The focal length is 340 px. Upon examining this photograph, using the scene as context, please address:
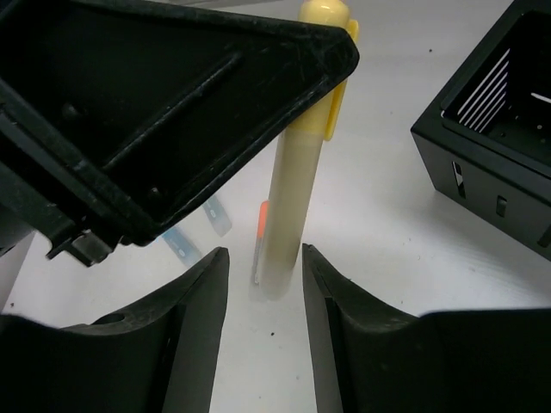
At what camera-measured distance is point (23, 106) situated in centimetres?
8.0

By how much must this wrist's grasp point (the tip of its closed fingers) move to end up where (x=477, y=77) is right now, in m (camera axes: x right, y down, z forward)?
(0.129, -0.100, 0.059)

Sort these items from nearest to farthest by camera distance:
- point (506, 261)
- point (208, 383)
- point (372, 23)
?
point (208, 383) → point (506, 261) → point (372, 23)

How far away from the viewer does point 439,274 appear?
303 mm

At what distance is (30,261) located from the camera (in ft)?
2.273

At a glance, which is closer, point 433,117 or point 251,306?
point 433,117

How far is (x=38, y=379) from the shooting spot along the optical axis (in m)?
0.037

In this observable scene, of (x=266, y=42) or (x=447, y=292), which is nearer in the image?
(x=266, y=42)

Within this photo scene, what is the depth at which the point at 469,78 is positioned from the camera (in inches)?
8.02

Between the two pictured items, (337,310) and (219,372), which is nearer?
(337,310)

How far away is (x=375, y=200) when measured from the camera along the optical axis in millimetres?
350

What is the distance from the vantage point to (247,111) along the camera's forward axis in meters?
0.101

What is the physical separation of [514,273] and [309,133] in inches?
10.01

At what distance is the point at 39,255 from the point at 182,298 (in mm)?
752

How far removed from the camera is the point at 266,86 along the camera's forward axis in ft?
0.327

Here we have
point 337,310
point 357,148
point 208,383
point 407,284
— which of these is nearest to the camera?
point 337,310

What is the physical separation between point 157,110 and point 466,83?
190 mm

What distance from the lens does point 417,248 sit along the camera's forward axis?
1.043ft

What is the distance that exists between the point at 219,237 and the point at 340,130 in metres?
0.202

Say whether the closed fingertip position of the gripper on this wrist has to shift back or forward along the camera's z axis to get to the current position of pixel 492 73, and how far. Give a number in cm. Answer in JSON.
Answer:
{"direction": "forward", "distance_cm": 7.1}

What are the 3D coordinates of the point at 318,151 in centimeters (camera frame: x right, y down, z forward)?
(1.5, -2.1, 12.4)

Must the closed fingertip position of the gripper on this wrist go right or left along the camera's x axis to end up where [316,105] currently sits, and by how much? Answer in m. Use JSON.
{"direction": "right", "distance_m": 0.018}

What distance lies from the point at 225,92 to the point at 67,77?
0.138ft

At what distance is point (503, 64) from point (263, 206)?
275 millimetres

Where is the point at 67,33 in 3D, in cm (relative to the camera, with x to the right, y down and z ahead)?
(-5.4, -4.5, 8.7)

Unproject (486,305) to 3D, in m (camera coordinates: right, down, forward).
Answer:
(0.174, 0.080, 0.279)

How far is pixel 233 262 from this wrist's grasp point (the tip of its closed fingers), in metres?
0.283
